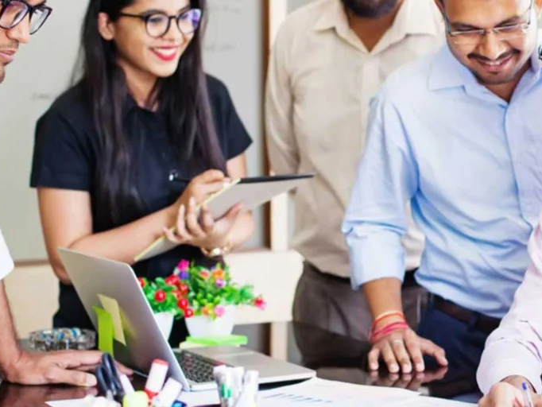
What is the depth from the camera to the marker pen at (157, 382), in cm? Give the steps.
Edges: (162, 359), (150, 400)
Real size parallel to the image plane ≈ 6.2 cm
Size in pixels = √((162 - 150)² + (400 - 359)²) = 43 px
Focal length ≈ 1120 px
Distance from the camera = focal length · real size / size in pixels = 1120 · 6.2 / 43 = 161.5 cm
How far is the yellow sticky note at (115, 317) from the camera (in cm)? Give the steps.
Edges: (106, 295), (125, 344)
Real size parallel to the image plane ≈ 10.7 cm
Size in pixels = √((125 - 106)² + (344 - 295)²) = 53 px
Distance from the camera = focal length · real size / size in pixels = 1120 · 10.7 / 53 = 226.1 cm
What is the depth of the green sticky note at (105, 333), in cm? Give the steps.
Edges: (102, 308), (106, 352)
Real size parallel to the image plane ≈ 9.3 cm
Size in pixels = √((106 - 102)² + (352 - 308)²) = 44 px
Distance from the camera = focal length · real size / size in pixels = 1120 · 9.3 / 44 = 236.7 cm
